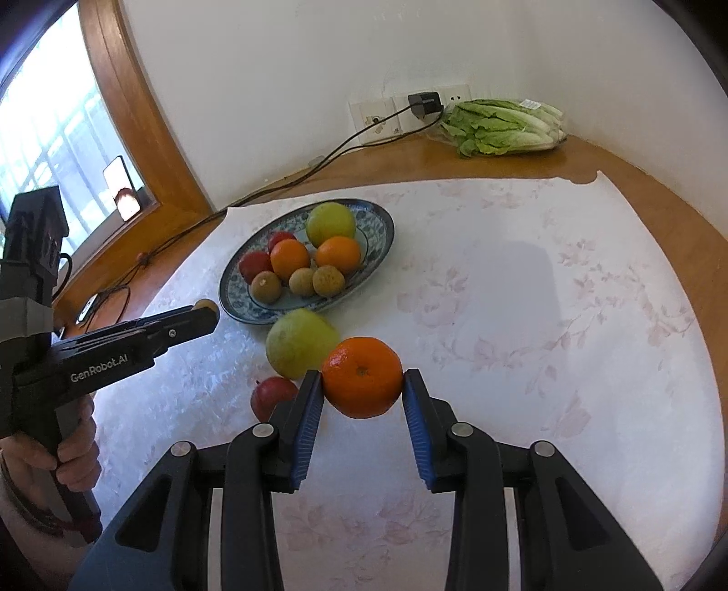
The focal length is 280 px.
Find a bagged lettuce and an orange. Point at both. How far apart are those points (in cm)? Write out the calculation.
Bagged lettuce: at (503, 125), depth ≈ 32.0 cm
Orange: at (362, 377), depth ≈ 10.9 cm
Offset across the image ≈ 36.5 cm
Depth offset = 32.0 - 10.9 = 21.1 cm
Distance = sqrt(offset across the image^2 + depth offset^2) = sqrt(36.5^2 + 21.1^2) = 42.2 cm
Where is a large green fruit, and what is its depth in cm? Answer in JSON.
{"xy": [300, 343], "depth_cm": 15.4}
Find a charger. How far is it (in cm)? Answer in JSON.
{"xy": [425, 104], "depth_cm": 39.9}
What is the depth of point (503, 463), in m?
0.067
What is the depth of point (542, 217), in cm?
22.0
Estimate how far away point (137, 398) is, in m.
0.207
